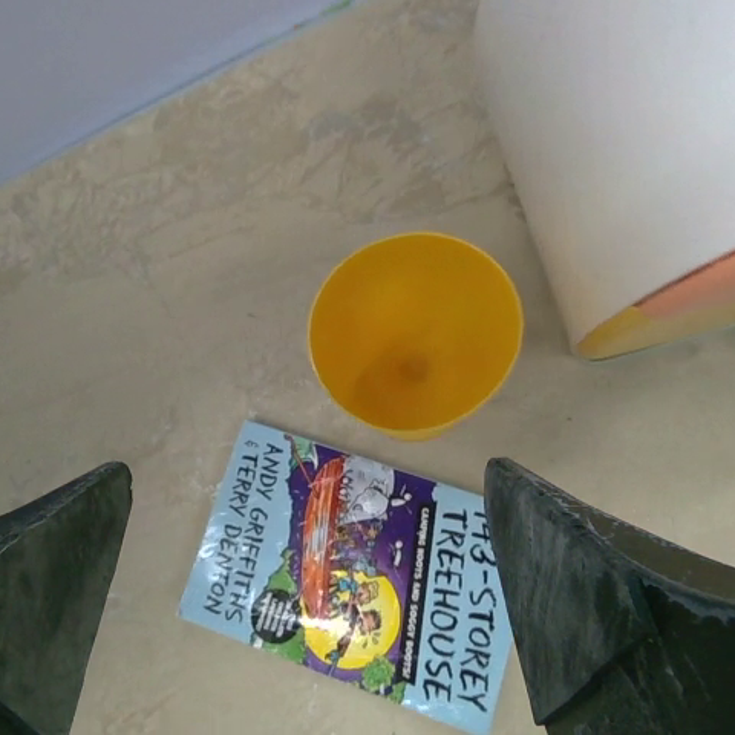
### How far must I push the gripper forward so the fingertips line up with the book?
7.7 centimeters or so.

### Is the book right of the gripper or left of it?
From what I can see, right.

